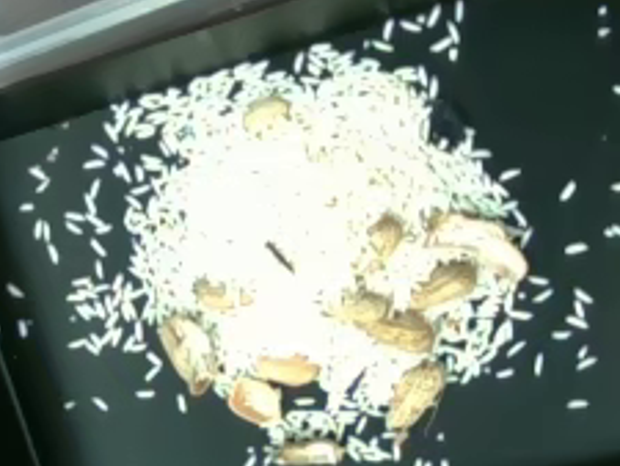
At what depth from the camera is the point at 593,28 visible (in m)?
0.273

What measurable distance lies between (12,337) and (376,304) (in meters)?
0.122

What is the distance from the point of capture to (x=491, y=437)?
0.290m

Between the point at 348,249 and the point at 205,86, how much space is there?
0.067 meters

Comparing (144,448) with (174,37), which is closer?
(174,37)

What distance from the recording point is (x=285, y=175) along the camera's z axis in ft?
0.918

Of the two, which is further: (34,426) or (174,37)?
(34,426)

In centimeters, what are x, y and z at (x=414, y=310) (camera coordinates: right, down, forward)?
(3.2, 2.5, 28.2)

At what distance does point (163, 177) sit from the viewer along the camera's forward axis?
28.3cm

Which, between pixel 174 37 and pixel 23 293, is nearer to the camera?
pixel 174 37

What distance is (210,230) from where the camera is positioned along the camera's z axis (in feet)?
0.930

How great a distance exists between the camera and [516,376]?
0.940 feet

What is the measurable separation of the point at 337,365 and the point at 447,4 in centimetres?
11.4

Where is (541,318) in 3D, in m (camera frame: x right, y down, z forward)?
(0.071, 0.027, 0.284)

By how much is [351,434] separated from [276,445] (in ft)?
0.082

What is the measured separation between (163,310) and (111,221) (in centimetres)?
3.3

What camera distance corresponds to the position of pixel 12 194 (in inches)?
11.28

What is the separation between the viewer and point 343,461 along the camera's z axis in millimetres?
293

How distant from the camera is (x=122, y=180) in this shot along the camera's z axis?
0.284 metres

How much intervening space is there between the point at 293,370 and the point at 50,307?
0.083 metres

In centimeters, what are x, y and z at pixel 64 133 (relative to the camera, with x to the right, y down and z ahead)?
(-7.8, -3.1, 28.3)
